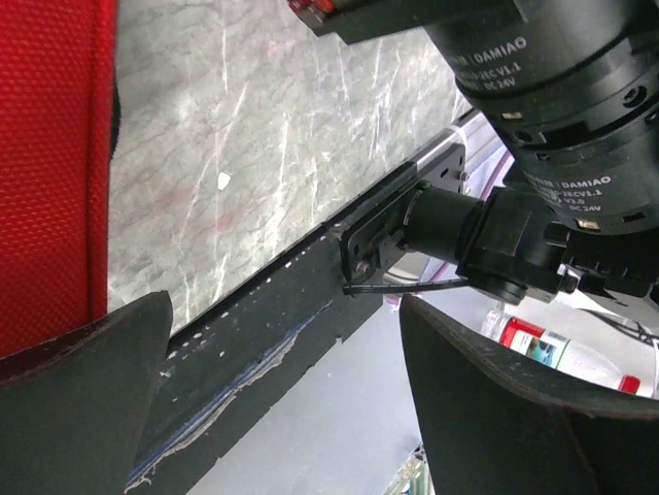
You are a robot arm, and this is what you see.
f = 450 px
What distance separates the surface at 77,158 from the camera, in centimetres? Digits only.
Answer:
10.6
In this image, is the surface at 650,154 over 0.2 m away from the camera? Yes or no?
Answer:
No
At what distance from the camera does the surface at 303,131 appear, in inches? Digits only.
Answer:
11.6
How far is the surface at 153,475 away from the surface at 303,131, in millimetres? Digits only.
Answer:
245
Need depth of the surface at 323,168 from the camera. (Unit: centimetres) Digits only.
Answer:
32.4
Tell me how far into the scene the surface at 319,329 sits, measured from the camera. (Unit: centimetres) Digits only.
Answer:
37.7
